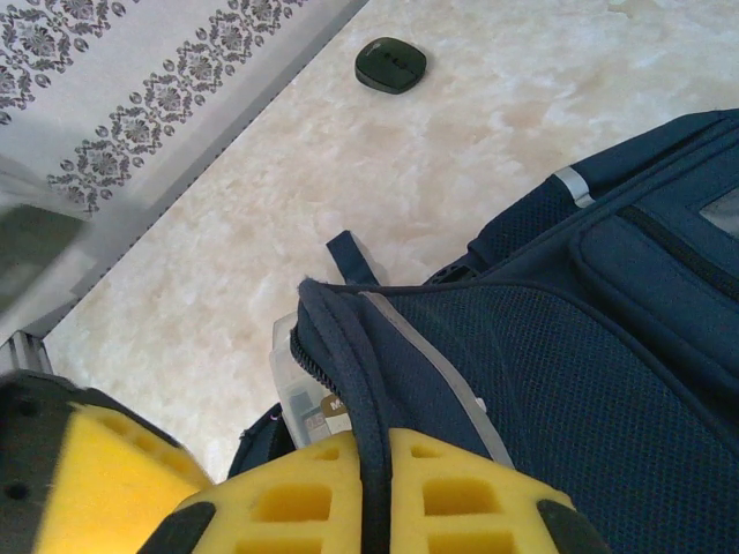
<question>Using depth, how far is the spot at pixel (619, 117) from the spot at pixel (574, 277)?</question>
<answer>0.220 meters.</answer>
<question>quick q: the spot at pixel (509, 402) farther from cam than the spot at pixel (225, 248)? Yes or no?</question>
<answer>No.</answer>
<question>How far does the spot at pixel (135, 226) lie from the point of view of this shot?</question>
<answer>0.641 meters.</answer>
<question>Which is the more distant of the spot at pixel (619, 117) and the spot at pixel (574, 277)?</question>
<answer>The spot at pixel (619, 117).</answer>
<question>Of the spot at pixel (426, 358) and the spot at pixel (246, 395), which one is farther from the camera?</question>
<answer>The spot at pixel (246, 395).</answer>
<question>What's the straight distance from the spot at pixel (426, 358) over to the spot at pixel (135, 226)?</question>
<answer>0.614 meters.</answer>
